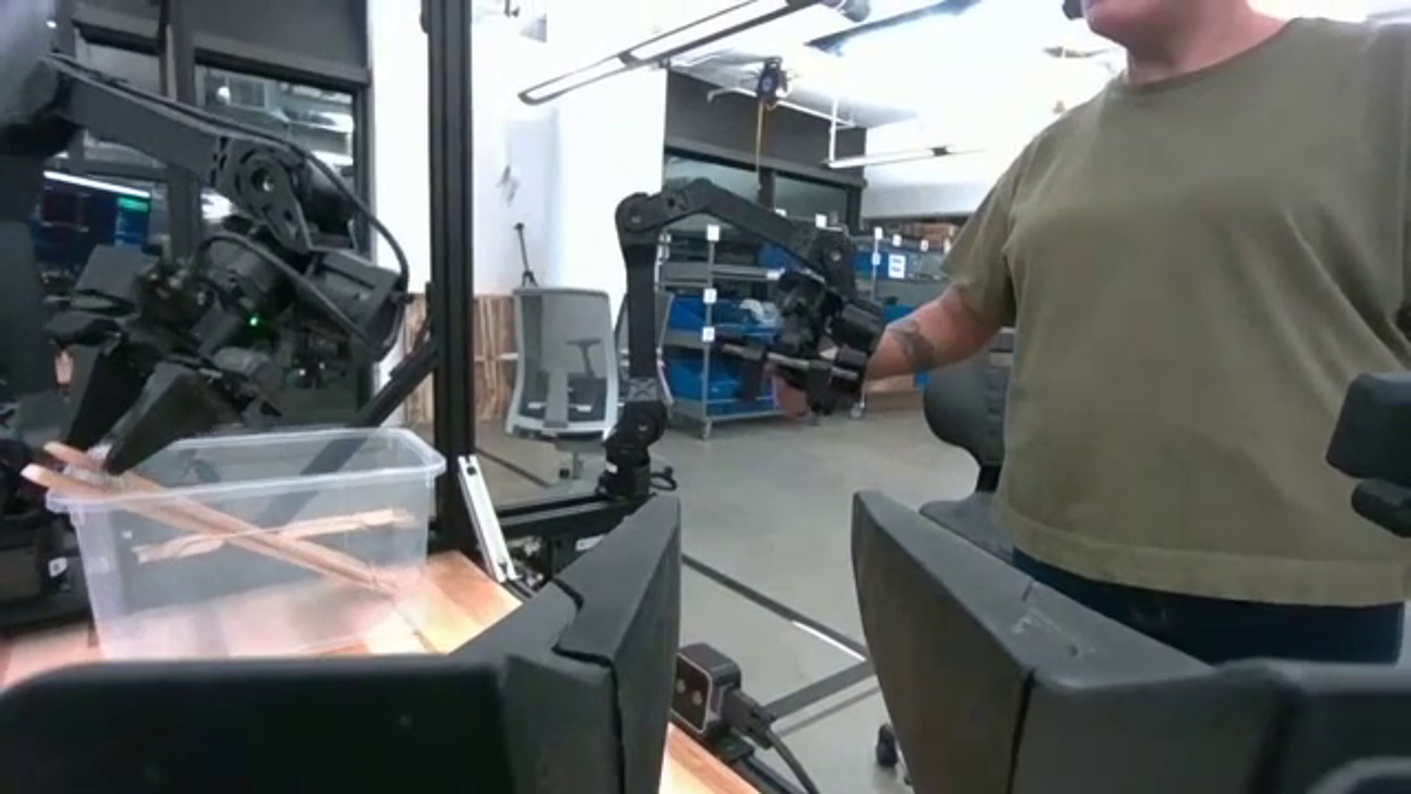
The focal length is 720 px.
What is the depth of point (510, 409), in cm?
342.3
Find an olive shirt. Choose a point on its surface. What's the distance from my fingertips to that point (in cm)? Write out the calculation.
Where the fingertips would meet: at (776, 529), depth ≈ 11.0 cm
Olive shirt: at (1182, 252), depth ≈ 58.1 cm
Forward = object depth − fingertip depth = 58.1 − 11.0 = 47.1 cm
Right of the fingertips ≈ 37.8 cm
Down from the fingertips ≈ -14.3 cm
Straight-line distance = √(forward² + right² + down²) = √(47.1² + 37.8² + (-14.3)²) = 62.1 cm
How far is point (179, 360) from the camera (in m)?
0.488
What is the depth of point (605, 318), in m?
3.407
